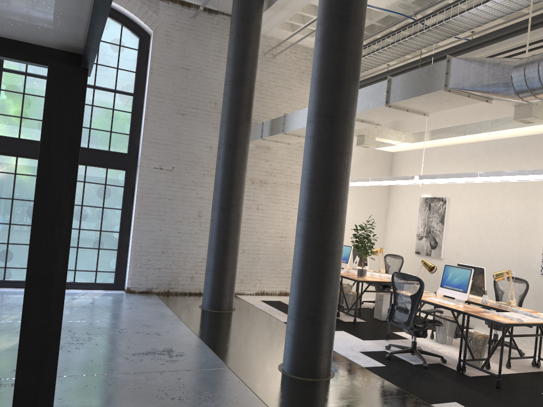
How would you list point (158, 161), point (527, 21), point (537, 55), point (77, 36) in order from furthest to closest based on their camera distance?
point (158, 161)
point (527, 21)
point (537, 55)
point (77, 36)

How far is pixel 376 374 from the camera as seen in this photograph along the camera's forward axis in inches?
205

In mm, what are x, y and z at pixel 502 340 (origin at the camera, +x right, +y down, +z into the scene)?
(2520, 1413, 5120)

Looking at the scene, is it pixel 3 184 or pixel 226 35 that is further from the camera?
pixel 226 35

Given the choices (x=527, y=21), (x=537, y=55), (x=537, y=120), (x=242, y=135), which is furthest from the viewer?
(x=242, y=135)

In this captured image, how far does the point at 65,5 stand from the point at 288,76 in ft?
27.3

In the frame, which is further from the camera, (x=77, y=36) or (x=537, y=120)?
(x=537, y=120)

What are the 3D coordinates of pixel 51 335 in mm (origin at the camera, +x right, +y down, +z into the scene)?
(-943, 534, 2016)

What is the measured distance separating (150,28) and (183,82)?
107 cm

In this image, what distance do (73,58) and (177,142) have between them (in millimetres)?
6661

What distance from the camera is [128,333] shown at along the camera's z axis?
587 centimetres

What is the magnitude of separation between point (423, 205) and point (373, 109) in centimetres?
465

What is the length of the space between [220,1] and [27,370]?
794 centimetres

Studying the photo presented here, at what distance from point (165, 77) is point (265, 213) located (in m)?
3.21

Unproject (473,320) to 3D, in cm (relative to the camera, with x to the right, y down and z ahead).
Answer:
(359, 194, 834)

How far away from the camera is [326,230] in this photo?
191 inches

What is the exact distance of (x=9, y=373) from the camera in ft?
13.8

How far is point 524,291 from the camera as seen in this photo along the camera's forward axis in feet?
22.6

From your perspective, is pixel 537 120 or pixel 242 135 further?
pixel 242 135

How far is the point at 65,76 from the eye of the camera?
201 centimetres

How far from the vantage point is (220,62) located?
9.01 m

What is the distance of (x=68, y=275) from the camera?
830cm

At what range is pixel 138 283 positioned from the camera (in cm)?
850
